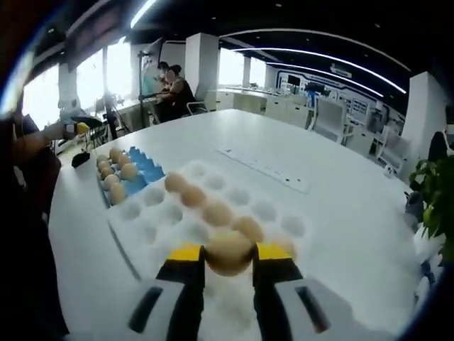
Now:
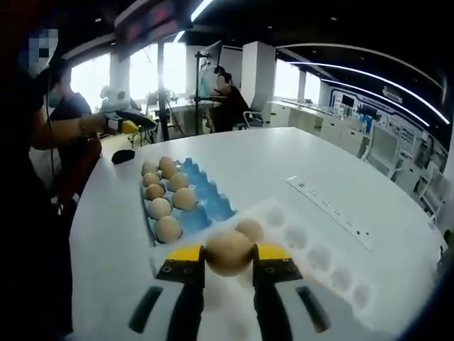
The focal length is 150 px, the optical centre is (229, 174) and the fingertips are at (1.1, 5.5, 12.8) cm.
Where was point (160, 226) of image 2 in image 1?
[112, 193]
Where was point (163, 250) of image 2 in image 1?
[117, 211]
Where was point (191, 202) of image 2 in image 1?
[133, 173]
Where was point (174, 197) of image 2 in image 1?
[121, 172]
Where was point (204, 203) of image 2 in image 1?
[143, 172]
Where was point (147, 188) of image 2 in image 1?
[101, 173]
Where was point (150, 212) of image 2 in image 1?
[104, 187]
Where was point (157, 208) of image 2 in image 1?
[109, 183]
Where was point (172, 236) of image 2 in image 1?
[120, 198]
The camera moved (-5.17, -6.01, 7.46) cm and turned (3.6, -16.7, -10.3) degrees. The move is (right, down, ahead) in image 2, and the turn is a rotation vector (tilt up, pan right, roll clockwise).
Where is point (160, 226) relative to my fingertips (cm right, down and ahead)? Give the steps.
Same point in image 1: (112, 193)
Lens distortion: too large to triangulate
Depth ≈ 18.9 cm
Right of the camera ≈ -9.9 cm
Down from the camera ≈ 7.4 cm
From the fingertips = (right, down, depth) - fingertips = (-9.9, 7.4, 18.9) - (1.1, 5.5, 12.8) = (-11.0, 1.9, 6.1) cm
Would closing now pinch that exact spot? no
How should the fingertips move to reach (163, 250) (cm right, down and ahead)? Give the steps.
Same point in image 1: (117, 211)
Lens distortion: too large to triangulate
Depth ≈ 17.1 cm
Right of the camera ≈ -9.0 cm
Down from the camera ≈ 10.3 cm
From the fingertips = (right, down, depth) - fingertips = (-9.0, 10.3, 17.1) - (1.1, 5.5, 12.8) = (-10.1, 4.8, 4.3) cm
Would closing now pinch that exact spot? no
